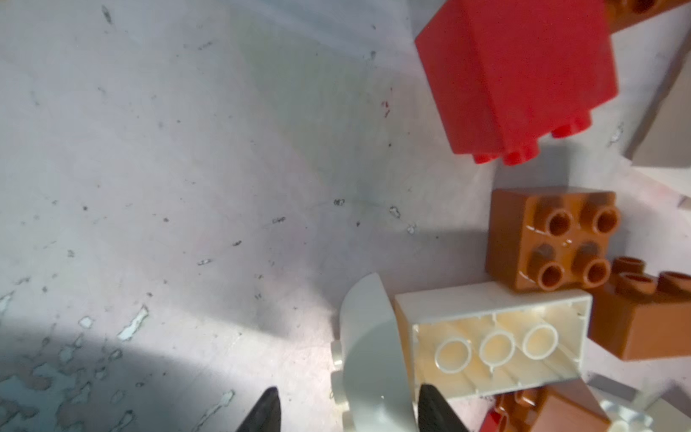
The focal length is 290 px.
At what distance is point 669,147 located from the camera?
0.097 m

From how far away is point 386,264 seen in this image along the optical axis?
11.0cm

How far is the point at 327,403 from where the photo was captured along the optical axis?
0.392ft

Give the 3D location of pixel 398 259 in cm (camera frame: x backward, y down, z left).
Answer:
(-11.1, 1.7, -2.1)

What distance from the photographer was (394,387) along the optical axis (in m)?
0.080

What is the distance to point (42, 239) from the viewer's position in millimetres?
98

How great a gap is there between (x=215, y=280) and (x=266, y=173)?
0.042 metres

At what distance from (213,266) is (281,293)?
0.087 feet

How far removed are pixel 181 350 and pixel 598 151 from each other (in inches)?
6.92

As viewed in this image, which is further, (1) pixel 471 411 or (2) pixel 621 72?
(1) pixel 471 411

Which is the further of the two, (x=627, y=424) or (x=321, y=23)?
(x=627, y=424)

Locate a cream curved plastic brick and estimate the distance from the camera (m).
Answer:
[375,365], 0.081 m

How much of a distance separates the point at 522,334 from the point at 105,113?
15.4cm

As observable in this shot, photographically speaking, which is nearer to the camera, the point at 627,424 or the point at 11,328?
the point at 11,328

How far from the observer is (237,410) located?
0.117 m

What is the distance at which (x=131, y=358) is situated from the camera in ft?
0.355

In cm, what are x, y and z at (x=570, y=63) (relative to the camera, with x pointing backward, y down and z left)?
(-7.3, -3.5, -5.6)

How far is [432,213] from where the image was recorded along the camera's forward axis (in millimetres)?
108
